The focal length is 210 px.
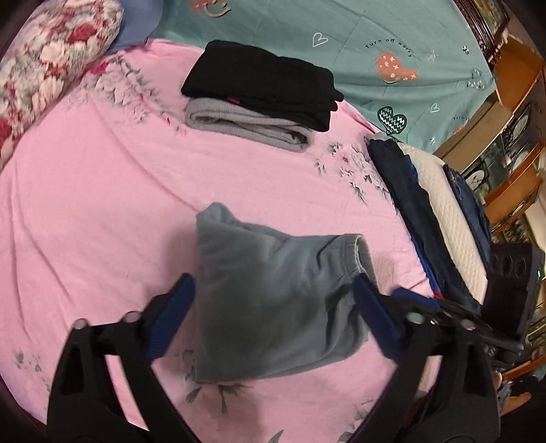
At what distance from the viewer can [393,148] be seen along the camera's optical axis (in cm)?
55.2

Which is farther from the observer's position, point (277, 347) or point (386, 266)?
point (386, 266)

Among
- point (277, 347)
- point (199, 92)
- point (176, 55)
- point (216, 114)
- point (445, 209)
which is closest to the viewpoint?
point (277, 347)

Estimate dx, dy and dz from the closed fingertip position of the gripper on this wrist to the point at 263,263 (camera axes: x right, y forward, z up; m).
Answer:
(-0.008, 0.068, -0.010)

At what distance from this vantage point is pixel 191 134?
300mm

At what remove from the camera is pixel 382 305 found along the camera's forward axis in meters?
0.08

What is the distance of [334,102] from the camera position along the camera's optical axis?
33.7 centimetres

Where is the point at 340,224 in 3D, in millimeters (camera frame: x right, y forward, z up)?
(117, 353, -13)

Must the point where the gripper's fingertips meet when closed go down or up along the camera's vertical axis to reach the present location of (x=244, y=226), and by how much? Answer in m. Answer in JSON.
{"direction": "up", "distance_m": 0.023}

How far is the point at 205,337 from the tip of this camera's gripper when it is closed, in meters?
0.10

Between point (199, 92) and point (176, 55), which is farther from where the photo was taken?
point (176, 55)

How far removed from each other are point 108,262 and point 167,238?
7.5 cm

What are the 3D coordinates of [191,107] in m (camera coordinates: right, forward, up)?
(-0.125, 0.276, 0.169)

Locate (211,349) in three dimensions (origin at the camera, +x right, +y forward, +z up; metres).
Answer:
(-0.054, 0.153, -0.118)

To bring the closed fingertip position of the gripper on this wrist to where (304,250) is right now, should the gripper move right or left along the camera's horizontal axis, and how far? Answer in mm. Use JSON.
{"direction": "right", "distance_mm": 34}

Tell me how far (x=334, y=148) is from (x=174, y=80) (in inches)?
15.55

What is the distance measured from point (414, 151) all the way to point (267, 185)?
2.016 feet

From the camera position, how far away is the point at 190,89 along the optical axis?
0.25 meters

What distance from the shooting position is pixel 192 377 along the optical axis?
14.0cm

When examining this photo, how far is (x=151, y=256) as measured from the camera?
19.4cm

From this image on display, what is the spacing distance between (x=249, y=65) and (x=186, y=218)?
26.8cm

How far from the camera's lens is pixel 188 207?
0.25m

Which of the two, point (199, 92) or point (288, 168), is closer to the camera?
point (199, 92)

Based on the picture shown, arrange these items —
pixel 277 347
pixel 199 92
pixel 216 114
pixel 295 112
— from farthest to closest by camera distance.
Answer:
1. pixel 295 112
2. pixel 216 114
3. pixel 199 92
4. pixel 277 347

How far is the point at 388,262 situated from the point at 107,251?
17.64 inches

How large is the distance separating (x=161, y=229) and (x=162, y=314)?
168mm

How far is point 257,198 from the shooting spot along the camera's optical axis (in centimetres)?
30.0
